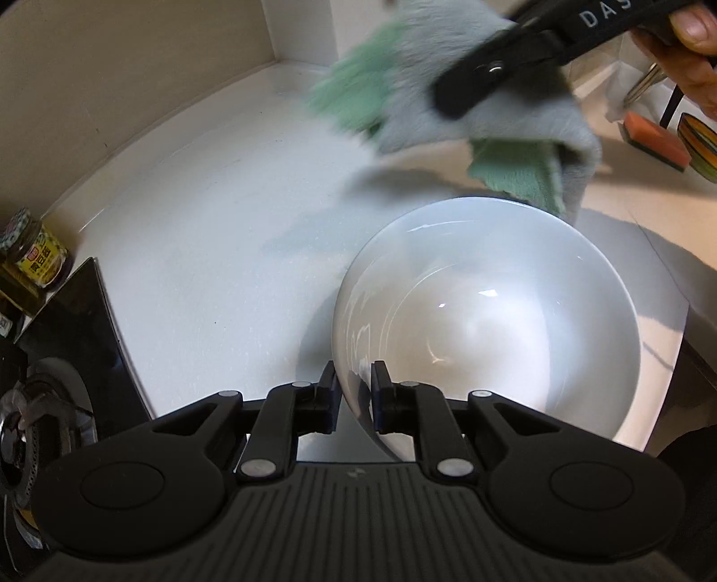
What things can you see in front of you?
White bowl, grey and green cloths, countertop, jar, stove burner, orange sponge, another gripper
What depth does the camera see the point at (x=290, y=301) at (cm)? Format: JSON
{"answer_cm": 33.9}
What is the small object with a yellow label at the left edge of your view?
It is a glass jar with a yellow label.
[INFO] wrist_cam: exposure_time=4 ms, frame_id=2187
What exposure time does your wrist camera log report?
The log reports an exposure time of 4 ms.
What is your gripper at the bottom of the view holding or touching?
The rim of a white bowl
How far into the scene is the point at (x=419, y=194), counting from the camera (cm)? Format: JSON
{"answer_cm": 40.5}
